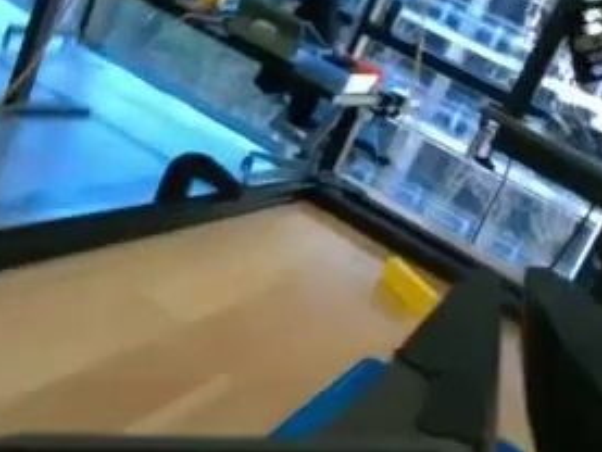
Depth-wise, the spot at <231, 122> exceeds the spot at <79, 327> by 3.47 meters.
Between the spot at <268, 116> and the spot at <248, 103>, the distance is 0.13 meters.
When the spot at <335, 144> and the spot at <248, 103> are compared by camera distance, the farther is the spot at <248, 103>.
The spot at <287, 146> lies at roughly 3.78 meters from the camera.
